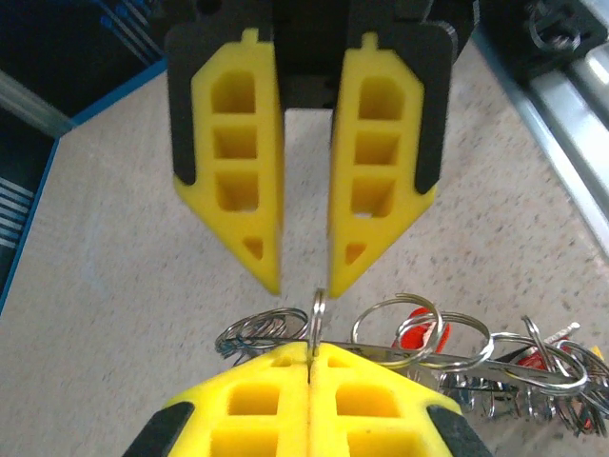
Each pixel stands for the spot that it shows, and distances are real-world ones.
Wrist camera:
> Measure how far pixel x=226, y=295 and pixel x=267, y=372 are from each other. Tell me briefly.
roughly 29.0 cm
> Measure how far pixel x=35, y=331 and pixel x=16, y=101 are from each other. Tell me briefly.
roughly 47.8 cm
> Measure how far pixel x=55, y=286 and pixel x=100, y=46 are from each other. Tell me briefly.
roughly 43.3 cm
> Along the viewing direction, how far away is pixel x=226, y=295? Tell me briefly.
Close to 35.4 cm.
